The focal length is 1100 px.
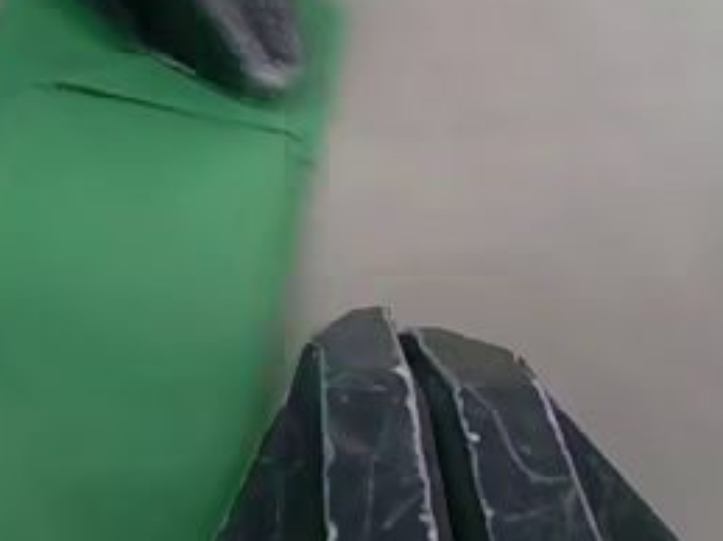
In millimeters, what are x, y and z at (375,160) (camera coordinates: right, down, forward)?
(1, -12, 124)

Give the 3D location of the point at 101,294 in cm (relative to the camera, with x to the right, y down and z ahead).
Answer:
(-2.5, 0.2, 10.6)

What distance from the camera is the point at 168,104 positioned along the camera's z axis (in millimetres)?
127

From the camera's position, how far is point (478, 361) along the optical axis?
8.7 cm

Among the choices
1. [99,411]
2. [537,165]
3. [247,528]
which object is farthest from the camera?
[537,165]

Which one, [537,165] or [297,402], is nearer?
[297,402]

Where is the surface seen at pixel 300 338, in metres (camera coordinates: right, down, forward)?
(-0.006, 0.006, 0.103)

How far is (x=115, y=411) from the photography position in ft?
0.32

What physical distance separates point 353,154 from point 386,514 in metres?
0.06

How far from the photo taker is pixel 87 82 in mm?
124

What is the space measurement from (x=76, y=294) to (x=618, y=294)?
5.4 centimetres

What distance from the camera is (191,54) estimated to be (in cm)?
12.5

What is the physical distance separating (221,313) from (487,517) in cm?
4.4

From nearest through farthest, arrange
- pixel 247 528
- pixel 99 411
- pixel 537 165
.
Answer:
pixel 247 528, pixel 99 411, pixel 537 165

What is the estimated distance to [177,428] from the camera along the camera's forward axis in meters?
0.10

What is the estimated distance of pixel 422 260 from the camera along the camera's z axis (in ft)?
0.38

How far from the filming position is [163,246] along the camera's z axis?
11.0 cm

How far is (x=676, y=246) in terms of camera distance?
11.8cm

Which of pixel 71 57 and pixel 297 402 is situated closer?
pixel 297 402

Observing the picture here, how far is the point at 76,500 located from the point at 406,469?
0.110 feet

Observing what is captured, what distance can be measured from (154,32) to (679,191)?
63mm
